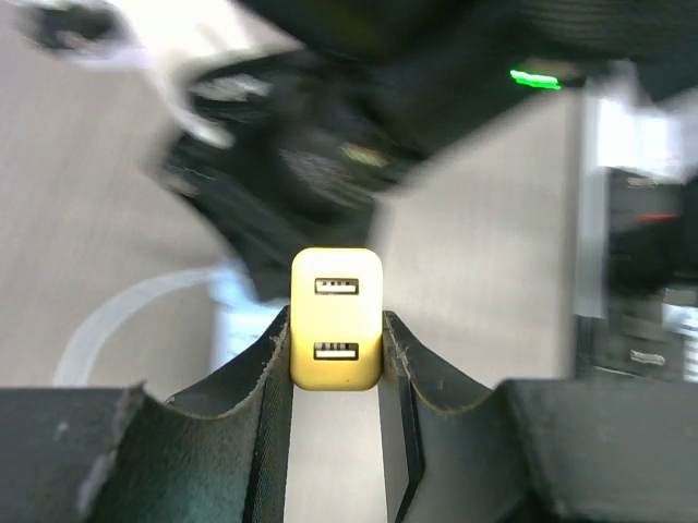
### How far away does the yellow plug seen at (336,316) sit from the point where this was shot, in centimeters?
11.8cm

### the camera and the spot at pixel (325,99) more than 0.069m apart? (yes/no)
yes

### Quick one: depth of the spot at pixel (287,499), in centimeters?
6.9cm

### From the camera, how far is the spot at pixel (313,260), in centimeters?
11.9cm

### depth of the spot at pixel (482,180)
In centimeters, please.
40.6cm

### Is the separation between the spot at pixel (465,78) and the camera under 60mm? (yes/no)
no

